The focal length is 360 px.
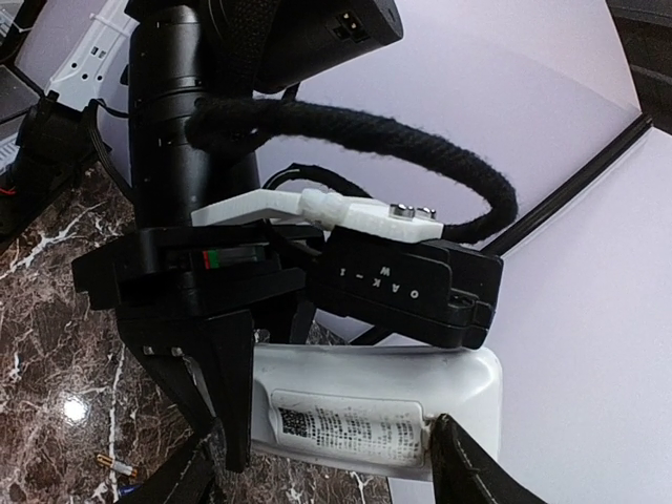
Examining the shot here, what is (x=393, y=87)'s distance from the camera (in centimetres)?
56.4

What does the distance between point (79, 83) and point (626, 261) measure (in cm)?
89.6

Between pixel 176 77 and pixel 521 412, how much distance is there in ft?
2.218

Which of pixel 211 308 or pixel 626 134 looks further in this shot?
pixel 626 134

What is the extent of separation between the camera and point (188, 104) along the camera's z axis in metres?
0.122

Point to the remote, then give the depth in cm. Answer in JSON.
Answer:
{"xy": [368, 398], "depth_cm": 10.0}

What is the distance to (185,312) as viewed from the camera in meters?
0.102

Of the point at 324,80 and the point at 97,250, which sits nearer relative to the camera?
the point at 97,250

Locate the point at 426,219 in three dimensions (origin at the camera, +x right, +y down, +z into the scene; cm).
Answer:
(2.5, -0.8, 8.8)

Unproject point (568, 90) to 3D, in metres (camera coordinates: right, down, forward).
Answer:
(0.496, -0.332, 0.570)

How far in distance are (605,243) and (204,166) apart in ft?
2.520

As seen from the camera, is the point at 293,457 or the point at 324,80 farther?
the point at 324,80

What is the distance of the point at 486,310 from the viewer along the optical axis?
3.18 inches

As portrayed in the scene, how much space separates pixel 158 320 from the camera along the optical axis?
0.384 feet

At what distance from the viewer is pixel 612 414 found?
408mm

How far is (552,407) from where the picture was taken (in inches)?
19.45

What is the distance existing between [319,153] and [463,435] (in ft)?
1.926

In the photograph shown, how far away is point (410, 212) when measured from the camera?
0.087 meters
